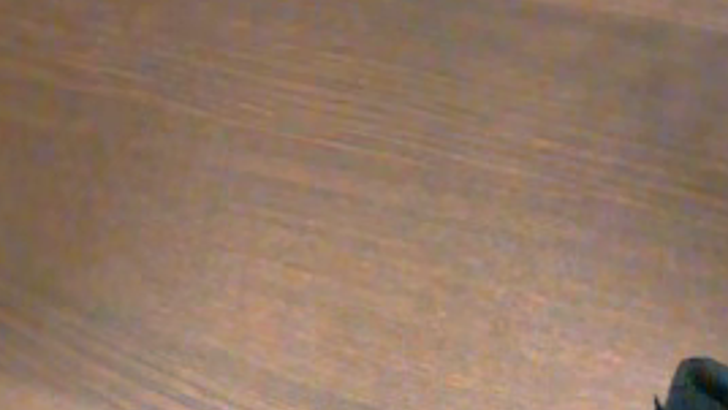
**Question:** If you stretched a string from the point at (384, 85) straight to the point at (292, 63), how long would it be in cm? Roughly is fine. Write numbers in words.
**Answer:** Five centimetres

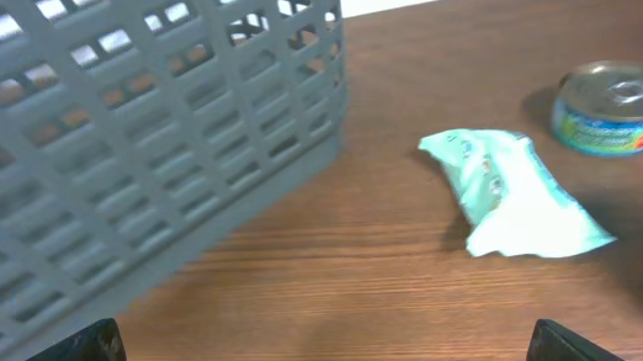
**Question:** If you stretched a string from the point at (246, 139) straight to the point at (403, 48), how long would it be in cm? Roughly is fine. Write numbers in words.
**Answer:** Twenty-eight centimetres

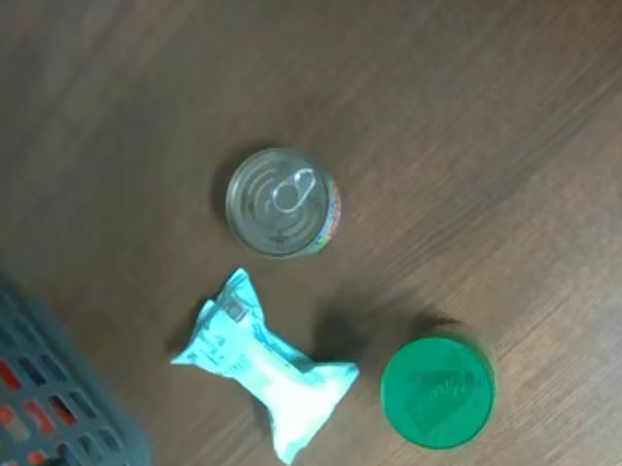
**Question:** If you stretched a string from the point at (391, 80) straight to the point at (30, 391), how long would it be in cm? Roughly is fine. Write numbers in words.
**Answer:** Thirty-three centimetres

